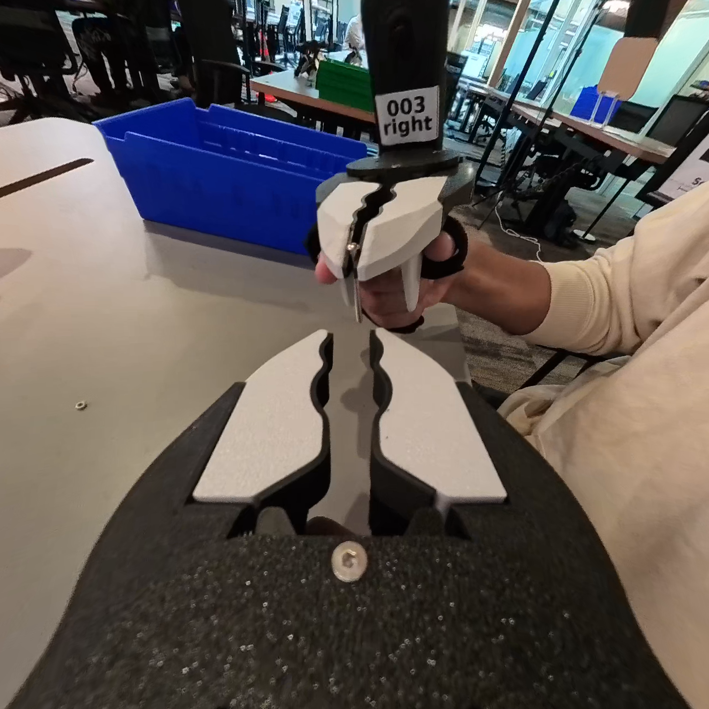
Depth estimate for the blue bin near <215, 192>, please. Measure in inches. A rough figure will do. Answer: Roughly 14 inches.
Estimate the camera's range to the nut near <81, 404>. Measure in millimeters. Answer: 215 millimeters.
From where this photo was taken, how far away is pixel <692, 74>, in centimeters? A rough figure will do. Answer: That's 332 centimeters.
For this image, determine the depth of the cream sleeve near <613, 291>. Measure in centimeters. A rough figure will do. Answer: The cream sleeve near <613, 291> sits about 33 centimeters away.
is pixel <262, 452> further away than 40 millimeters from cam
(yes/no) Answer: Yes
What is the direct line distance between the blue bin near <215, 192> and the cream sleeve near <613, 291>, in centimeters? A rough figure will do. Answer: Roughly 47 centimeters in a straight line.
